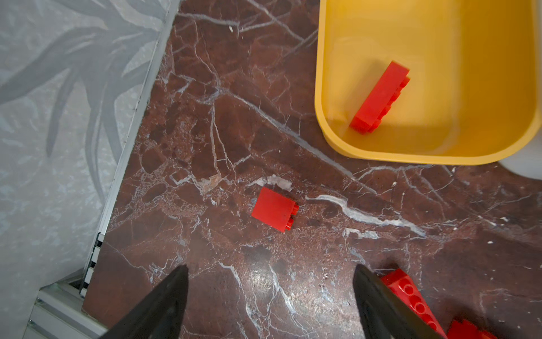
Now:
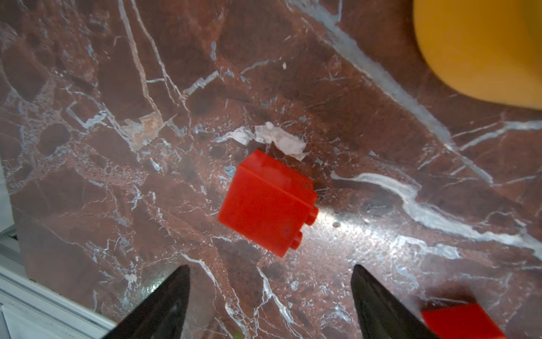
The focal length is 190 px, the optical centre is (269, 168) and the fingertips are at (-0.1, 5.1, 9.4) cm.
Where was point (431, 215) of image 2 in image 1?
[357, 213]
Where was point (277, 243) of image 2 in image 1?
[280, 222]
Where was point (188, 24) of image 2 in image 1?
[239, 137]
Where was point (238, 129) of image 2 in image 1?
[259, 178]
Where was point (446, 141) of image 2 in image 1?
[351, 176]
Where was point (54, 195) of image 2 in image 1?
[140, 229]
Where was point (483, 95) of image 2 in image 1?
[358, 157]
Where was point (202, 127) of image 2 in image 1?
[241, 179]
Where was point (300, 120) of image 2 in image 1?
[288, 172]
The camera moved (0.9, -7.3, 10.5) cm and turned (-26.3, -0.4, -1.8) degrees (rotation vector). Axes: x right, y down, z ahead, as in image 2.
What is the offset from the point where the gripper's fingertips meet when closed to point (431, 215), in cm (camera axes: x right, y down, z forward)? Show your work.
Match in image 1: (357, 213)
Lens distortion: small
Corrected for the turn = (357, 213) rotated by (26.3, 0.4, 1.8) degrees = (358, 127)
Parallax in y = 127 - 215 = -88 px
Pixels from centre = 127 - 168 = -41 px
Depth = (focal length * move down - pixels from centre * move ahead) / parallax = (190 * (-7.3) - (-41) * 10.5) / (-88) = (-1387 - (-430.5)) / (-88) = -956.5 / (-88) = 10.9 cm
Right of the camera ≈ 9.3 cm
Down from the camera ≈ 2.5 cm
Offset = (right, down, depth) - fingertips = (9.3, 2.5, 10.9) - (-0.1, 5.1, 9.4) = (9.4, -2.6, 1.5) cm
Is that point where the fingertips would close? no
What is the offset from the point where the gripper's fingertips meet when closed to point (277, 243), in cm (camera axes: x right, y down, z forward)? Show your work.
Match in image 1: (280, 222)
Lens distortion: small
Corrected for the turn = (280, 222) rotated by (26.3, 0.4, 1.8) degrees = (281, 133)
Parallax in y = 133 - 243 = -110 px
Pixels from centre = 133 - 168 = -35 px
Depth = (focal length * move down - pixels from centre * move ahead) / parallax = (190 * (-7.3) - (-35) * 10.5) / (-110) = (-1387 - (-367.5)) / (-110) = -1019.5 / (-110) = 9.3 cm
Right of the camera ≈ 0.4 cm
Down from the camera ≈ 3.4 cm
Offset = (right, down, depth) - fingertips = (0.4, 3.4, 9.3) - (-0.1, 5.1, 9.4) = (0.5, -1.7, -0.1) cm
Is that point where the fingertips would close? maybe
